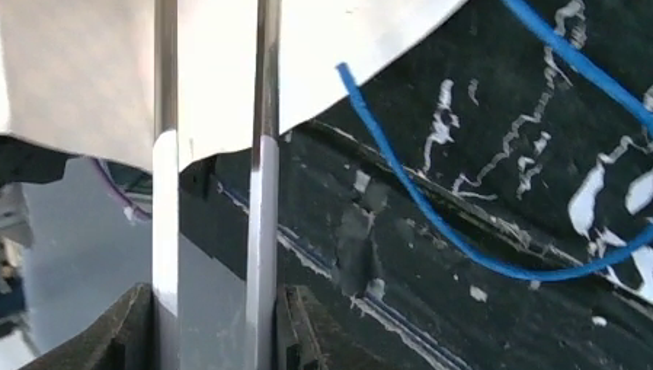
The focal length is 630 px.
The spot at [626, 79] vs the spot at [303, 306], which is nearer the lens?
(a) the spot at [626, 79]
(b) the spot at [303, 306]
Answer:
b
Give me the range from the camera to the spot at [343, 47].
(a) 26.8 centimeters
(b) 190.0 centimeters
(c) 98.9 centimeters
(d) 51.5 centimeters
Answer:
a
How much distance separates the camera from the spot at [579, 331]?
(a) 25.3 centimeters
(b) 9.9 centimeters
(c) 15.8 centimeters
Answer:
a
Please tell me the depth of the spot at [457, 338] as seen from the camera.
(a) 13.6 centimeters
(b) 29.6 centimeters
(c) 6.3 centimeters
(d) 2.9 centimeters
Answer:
b
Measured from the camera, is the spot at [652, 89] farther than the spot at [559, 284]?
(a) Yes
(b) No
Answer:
b
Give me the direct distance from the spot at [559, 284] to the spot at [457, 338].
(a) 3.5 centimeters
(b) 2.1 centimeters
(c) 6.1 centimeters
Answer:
c
